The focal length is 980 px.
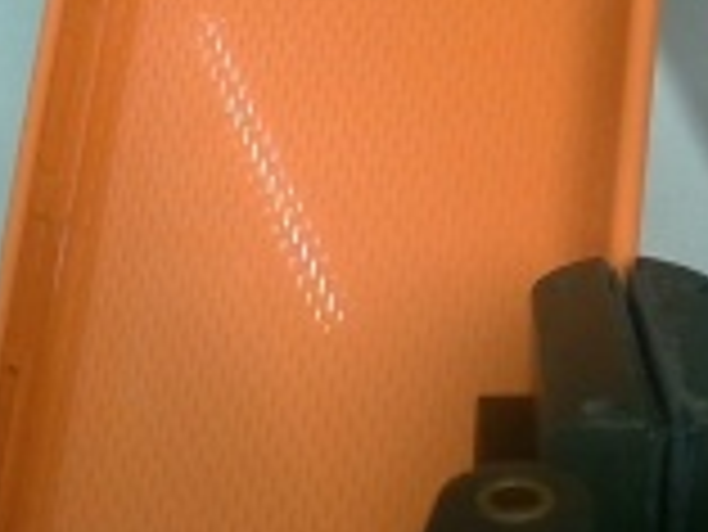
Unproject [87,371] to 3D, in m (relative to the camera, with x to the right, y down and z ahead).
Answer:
(-0.028, 0.011, 0.111)

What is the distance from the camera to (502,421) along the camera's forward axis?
3.28 inches

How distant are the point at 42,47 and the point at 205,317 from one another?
0.03 m

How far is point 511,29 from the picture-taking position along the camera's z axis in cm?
10.5

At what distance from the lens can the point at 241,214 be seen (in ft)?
0.36

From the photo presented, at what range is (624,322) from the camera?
0.285 feet

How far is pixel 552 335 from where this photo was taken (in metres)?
0.09

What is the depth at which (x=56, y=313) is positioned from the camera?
0.11 m

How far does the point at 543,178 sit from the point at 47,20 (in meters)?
0.06

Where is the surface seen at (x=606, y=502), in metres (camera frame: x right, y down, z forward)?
(0.019, 0.018, 0.071)

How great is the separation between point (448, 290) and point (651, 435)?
3.4 cm

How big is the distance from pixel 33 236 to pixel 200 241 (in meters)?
0.02

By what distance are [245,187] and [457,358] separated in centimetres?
3.0

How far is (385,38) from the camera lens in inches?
4.30

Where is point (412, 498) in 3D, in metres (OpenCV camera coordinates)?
(0.006, 0.024, 0.100)

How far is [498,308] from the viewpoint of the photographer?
0.10 meters

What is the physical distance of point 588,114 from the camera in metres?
0.10
